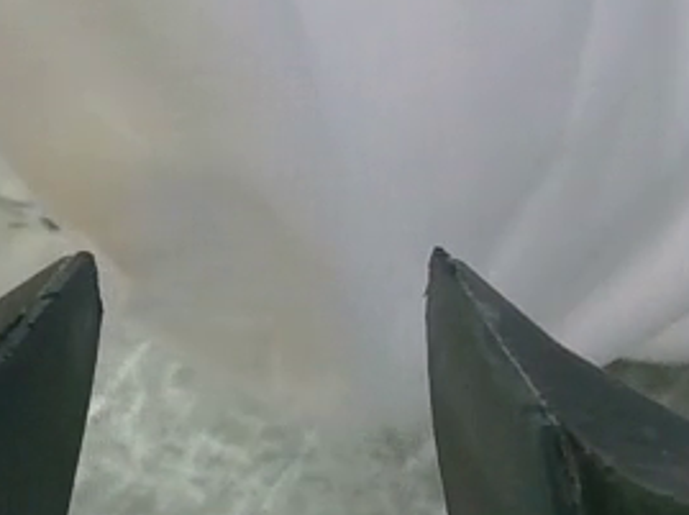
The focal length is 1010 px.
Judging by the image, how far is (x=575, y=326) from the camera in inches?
10.91

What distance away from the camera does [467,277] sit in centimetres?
13.4

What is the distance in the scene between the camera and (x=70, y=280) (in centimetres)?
13.2

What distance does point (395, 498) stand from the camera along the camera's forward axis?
475mm

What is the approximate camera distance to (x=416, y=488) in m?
0.471

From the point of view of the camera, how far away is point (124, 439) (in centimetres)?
57.4

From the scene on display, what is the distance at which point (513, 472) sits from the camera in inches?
3.60
